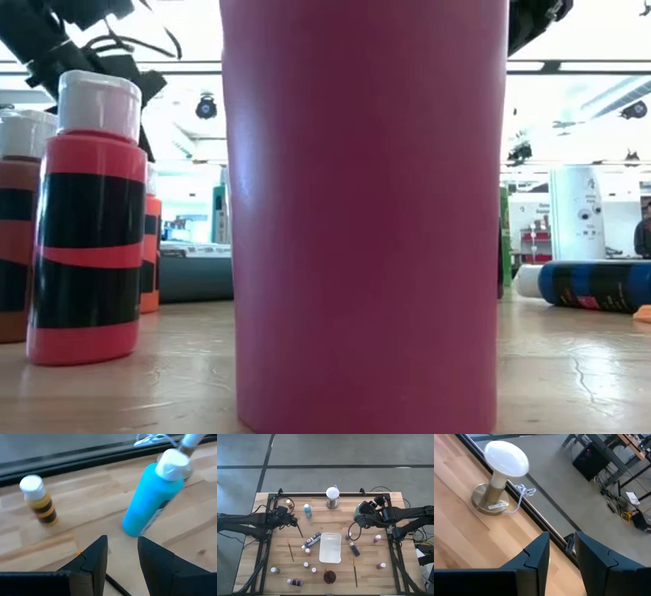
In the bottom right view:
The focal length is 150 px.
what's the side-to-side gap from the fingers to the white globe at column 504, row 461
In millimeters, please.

102 to the left

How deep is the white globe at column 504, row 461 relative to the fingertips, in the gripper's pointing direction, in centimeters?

21.0

